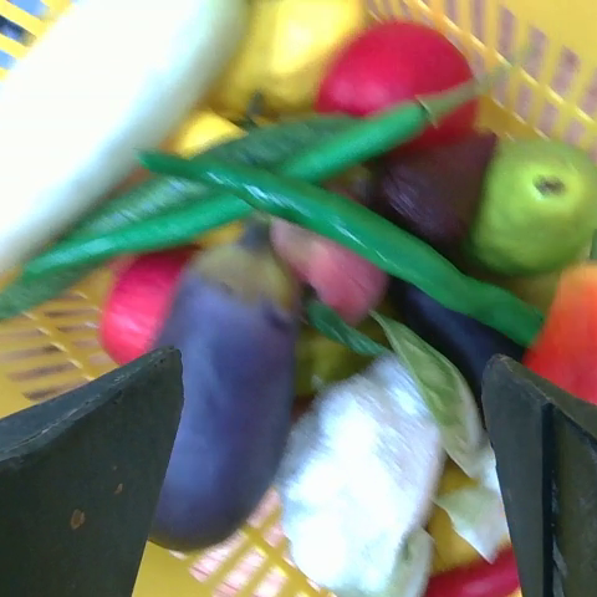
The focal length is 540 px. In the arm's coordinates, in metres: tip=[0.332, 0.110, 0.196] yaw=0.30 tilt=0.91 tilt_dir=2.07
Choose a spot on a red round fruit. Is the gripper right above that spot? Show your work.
Red round fruit: at (399, 62)
Going straight down, the gripper lands at: (397, 336)
Error right in the picture ~ 0.003 m
Error up in the picture ~ 0.126 m
Picture right, in the arm's axes = (cos(yaw), sin(yaw)) = (cos(0.30), sin(0.30)) = (0.955, 0.296)
Picture up, in the arm's axes = (-sin(yaw), cos(yaw)) = (-0.296, 0.955)
Move = error right * picture right + error up * picture up = 0.003 * (0.955, 0.296) + 0.126 * (-0.296, 0.955) = (-0.034, 0.121) m
New position = tip + move = (0.332, 0.110) + (-0.034, 0.121) = (0.298, 0.231) m
Length of the move = sqrt((-0.034)**2 + 0.121**2) = 0.126 m
Lined up (within 0.02 m)? 0.126 >= 0.02, so no
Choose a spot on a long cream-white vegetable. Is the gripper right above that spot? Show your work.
Long cream-white vegetable: at (126, 62)
Going straight down, the gripper lands at: (397, 336)
Error right in the picture ~ -0.108 m
Error up in the picture ~ 0.120 m
Picture right, in the arm's axes = (cos(yaw), sin(yaw)) = (cos(0.30), sin(0.30)) = (0.955, 0.296)
Picture up, in the arm's axes = (-sin(yaw), cos(yaw)) = (-0.296, 0.955)
Move = error right * picture right + error up * picture up = -0.108 * (0.955, 0.296) + 0.120 * (-0.296, 0.955) = (-0.139, 0.083) m
New position = tip + move = (0.332, 0.110) + (-0.139, 0.083) = (0.193, 0.193) m
Length of the move = sqrt((-0.139)**2 + 0.083**2) = 0.162 m
Lined up (within 0.02 m)? 0.162 >= 0.02, so no
